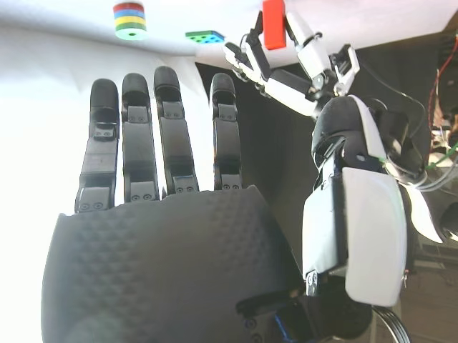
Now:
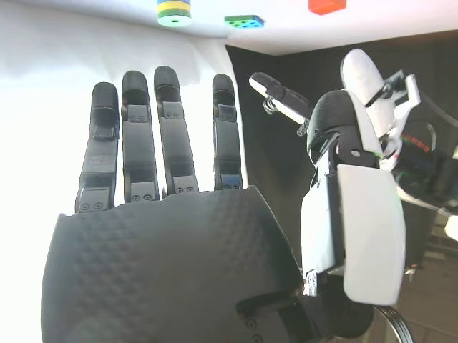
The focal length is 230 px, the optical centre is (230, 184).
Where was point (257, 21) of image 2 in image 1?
[217, 36]
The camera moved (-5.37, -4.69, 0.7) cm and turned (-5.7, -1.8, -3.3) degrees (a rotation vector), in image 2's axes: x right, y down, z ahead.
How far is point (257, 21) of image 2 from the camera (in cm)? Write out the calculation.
Match in image 1: (217, 36)
Lens distortion: too large to triangulate
Estimated depth ≈ 49.3 cm
